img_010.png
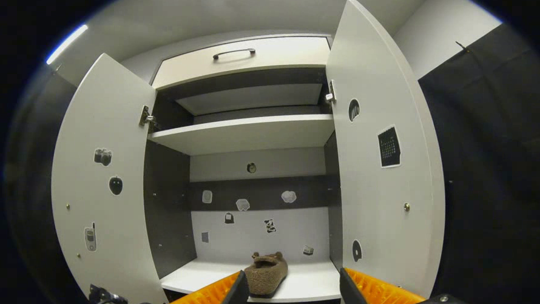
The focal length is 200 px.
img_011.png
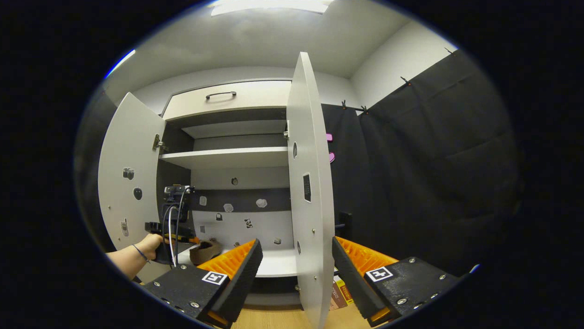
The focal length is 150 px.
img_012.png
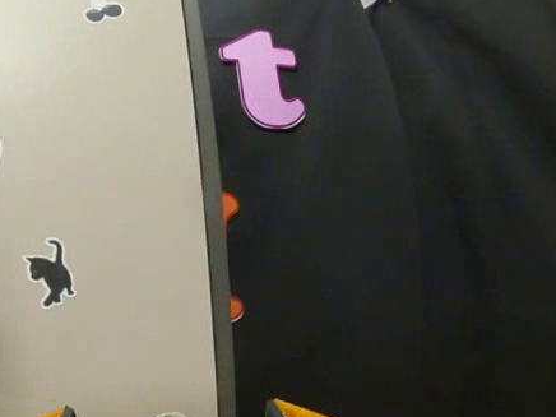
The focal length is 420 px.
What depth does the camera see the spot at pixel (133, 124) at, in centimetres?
29.0
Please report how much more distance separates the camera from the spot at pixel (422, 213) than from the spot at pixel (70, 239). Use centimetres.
75.9
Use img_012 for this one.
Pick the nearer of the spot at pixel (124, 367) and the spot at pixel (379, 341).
spot at pixel (124, 367)
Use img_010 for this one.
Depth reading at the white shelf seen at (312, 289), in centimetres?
35.1
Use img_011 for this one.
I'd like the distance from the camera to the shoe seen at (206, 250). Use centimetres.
39.4
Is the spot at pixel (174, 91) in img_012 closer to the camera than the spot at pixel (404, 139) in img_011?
Yes.
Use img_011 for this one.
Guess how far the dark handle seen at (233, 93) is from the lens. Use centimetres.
46.6
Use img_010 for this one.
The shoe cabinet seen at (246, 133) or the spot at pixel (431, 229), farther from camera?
shoe cabinet seen at (246, 133)
